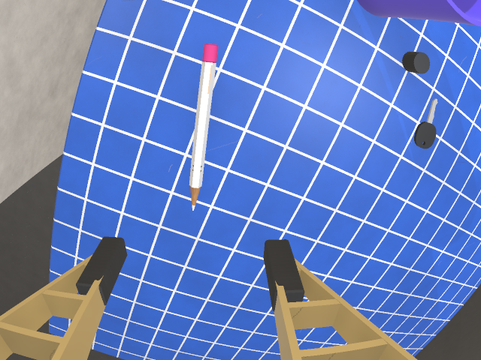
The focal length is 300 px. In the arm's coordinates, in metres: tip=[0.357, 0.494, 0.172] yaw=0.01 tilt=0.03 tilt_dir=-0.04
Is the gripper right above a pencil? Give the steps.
Pencil: pixel (202, 119)
Where the gripper would land: (204, 133)
Offset right in the picture: about -0.002 m
Offset up in the picture: about 0.012 m
Picture right, in the arm's axes = (cos(yaw), sin(yaw)) = (cos(0.01), sin(0.01)) = (1.000, 0.010)
Picture up, in the arm's axes = (-sin(yaw), cos(yaw)) = (-0.010, 1.000)
Move = offset right * picture right + offset up * picture up = -0.002 * (1.000, 0.010) + 0.012 * (-0.010, 1.000) = (-0.002, 0.012) m
Goal = tip + move = (0.357, 0.494) + (-0.002, 0.012) = (0.355, 0.506) m
Length of the move = sqrt((-0.002)^2 + 0.012^2) = 0.012 m
Lined up (within 0.02 m)? 0.012 < 0.02, so yes
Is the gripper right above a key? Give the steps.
Key: pixel (426, 130)
Where the gripper would land: (204, 133)
Offset right in the picture: about 0.214 m
Offset up in the picture: about 0.009 m
Picture right, in the arm's axes = (cos(yaw), sin(yaw)) = (cos(0.01), sin(0.01)) = (1.000, 0.010)
Picture up, in the arm's axes = (-sin(yaw), cos(yaw)) = (-0.010, 1.000)
Move = offset right * picture right + offset up * picture up = 0.214 * (1.000, 0.010) + 0.009 * (-0.010, 1.000) = (0.214, 0.011) m
Goal = tip + move = (0.357, 0.494) + (0.214, 0.011) = (0.571, 0.505) m
Length of the move = sqrt(0.214^2 + 0.011^2) = 0.214 m
Lined up (within 0.02 m)? 0.214 >= 0.02, so no
